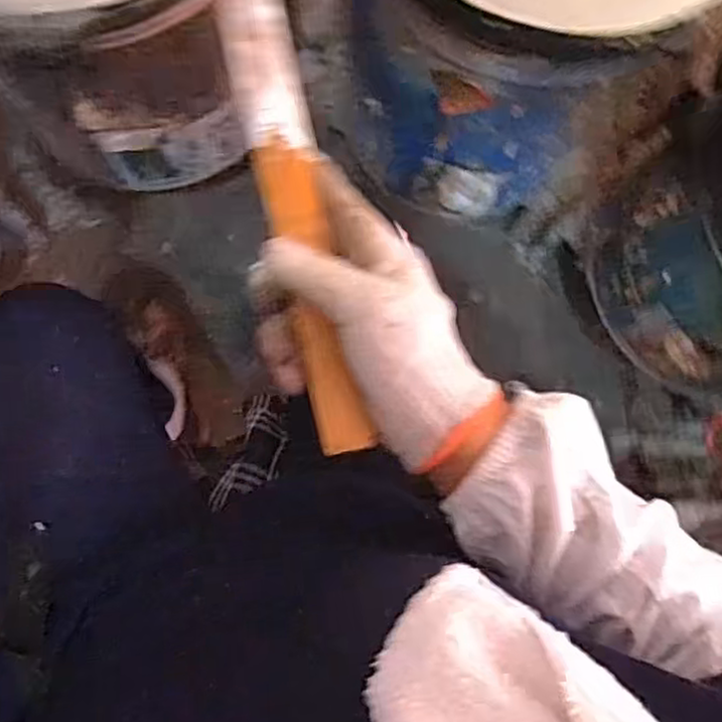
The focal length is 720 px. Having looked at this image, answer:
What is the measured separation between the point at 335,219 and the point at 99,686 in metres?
0.32

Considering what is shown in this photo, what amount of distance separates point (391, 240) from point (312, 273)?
4.9cm

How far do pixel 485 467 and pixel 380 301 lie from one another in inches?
3.96

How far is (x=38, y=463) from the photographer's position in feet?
2.03

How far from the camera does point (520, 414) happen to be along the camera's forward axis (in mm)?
365

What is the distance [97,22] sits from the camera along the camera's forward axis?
22.18 inches

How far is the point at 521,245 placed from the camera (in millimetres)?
1281

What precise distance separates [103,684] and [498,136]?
0.68 m

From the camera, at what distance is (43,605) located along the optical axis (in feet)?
1.62

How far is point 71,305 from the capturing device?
29.74 inches

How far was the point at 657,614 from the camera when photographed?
36.1cm

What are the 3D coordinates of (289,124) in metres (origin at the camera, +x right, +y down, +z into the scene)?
(-0.040, -0.129, 0.399)

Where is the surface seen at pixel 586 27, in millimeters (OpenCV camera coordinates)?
(187, -276, 608)

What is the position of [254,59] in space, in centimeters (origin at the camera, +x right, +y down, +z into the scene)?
(-6.0, -16.6, 40.3)

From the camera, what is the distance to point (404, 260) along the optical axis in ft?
1.26

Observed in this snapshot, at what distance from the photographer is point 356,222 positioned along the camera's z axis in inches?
15.26
